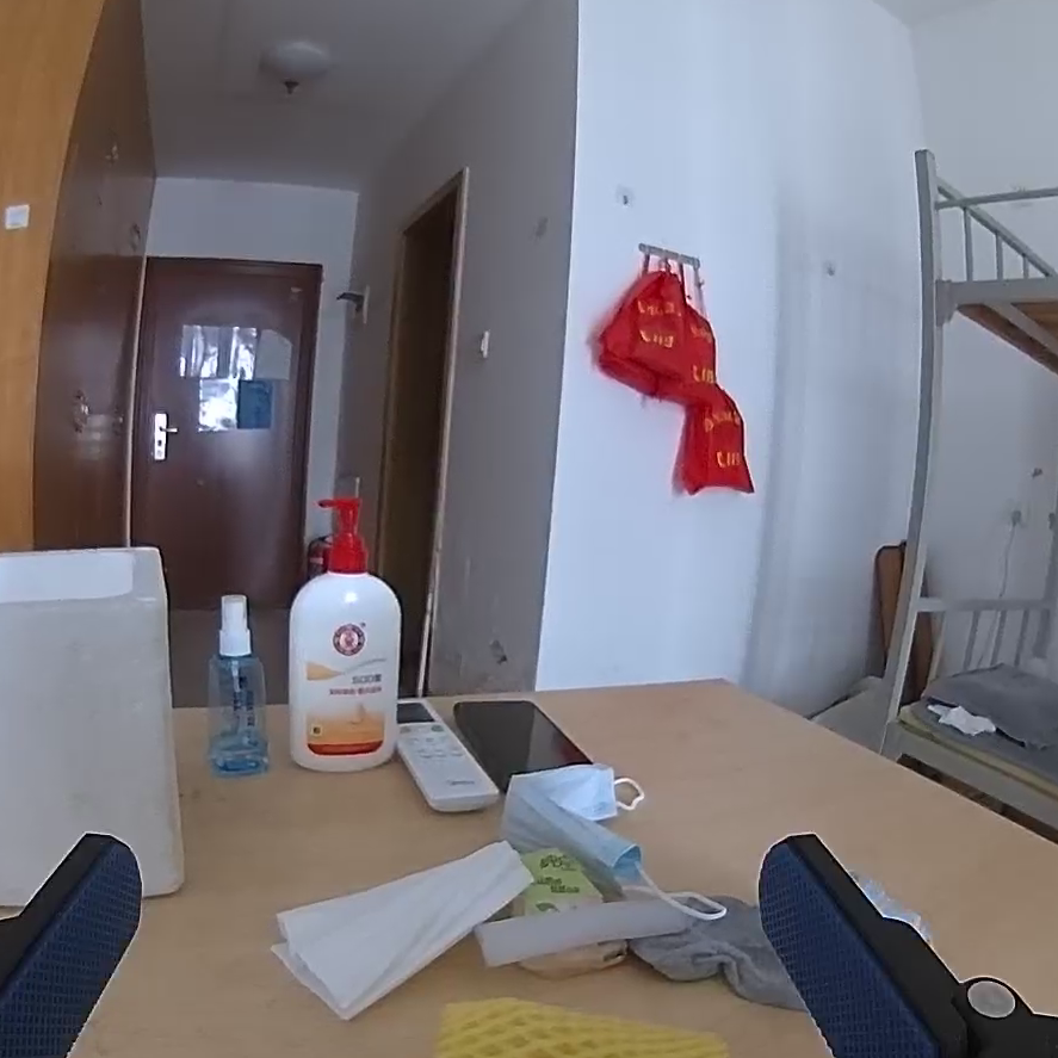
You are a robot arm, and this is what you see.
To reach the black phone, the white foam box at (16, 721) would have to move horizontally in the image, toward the right.
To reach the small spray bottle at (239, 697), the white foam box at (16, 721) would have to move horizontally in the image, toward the right.
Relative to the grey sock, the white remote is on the left in the image.
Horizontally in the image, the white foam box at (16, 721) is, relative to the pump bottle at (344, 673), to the left.
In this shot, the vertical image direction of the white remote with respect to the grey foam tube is up.
